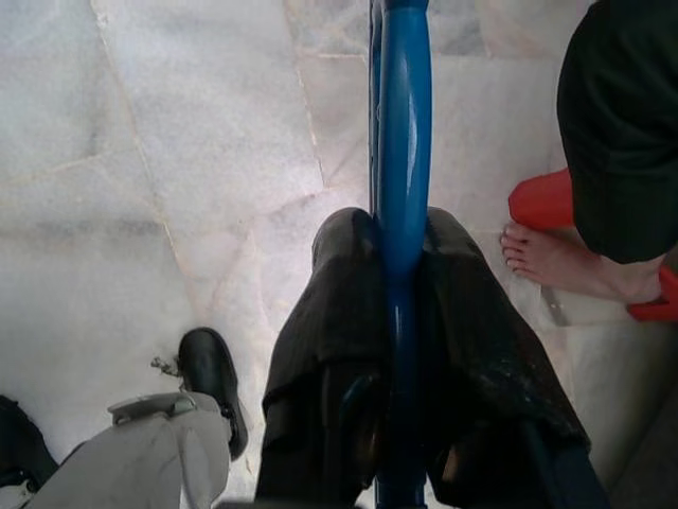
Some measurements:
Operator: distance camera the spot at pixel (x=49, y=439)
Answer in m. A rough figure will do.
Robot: It's 0.60 meters away.
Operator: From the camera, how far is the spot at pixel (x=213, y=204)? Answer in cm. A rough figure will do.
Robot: Close to 64 centimeters.
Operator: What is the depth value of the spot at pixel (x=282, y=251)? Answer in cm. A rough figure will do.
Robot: It's roughly 66 centimeters from the lens.
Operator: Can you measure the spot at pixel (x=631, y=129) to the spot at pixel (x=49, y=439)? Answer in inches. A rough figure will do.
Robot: I get 30 inches.
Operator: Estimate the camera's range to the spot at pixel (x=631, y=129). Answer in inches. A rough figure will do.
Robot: The depth is 13 inches.
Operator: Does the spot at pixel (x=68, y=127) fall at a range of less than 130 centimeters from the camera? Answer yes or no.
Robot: yes
